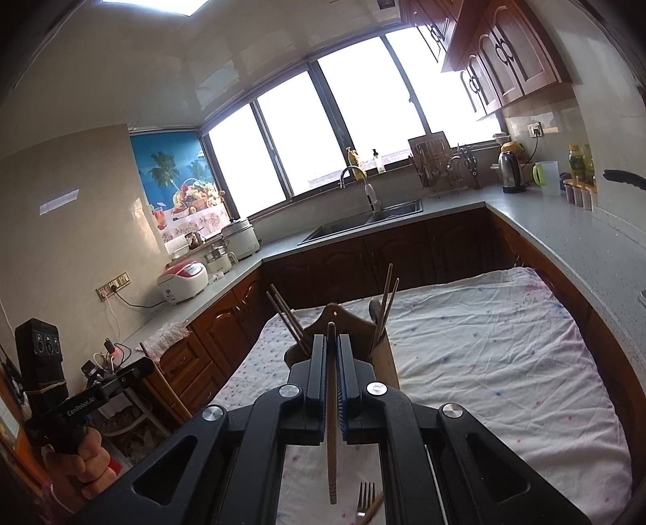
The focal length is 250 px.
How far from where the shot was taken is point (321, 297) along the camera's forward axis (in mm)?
1631

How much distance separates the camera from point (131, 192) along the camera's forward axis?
128.7 cm

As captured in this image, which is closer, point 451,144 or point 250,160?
point 451,144

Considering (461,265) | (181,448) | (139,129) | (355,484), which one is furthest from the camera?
(139,129)

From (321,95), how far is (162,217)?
1644 mm

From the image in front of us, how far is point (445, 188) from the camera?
1.433m

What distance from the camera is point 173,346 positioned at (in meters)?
0.959

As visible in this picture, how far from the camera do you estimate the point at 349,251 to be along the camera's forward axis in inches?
56.06

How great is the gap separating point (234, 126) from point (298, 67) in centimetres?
86.9

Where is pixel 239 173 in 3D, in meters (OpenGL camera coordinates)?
(-0.887, 1.038, -2.232)

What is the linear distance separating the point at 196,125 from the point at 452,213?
2.541 meters

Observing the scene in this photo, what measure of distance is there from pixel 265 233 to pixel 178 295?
115.4 centimetres

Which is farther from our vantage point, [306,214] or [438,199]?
[306,214]

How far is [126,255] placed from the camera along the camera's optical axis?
1225 mm

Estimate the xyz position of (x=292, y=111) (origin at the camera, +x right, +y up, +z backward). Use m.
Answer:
(-0.316, 1.451, -1.821)

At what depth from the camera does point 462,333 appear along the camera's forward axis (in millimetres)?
436

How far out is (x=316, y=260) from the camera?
151.8 cm
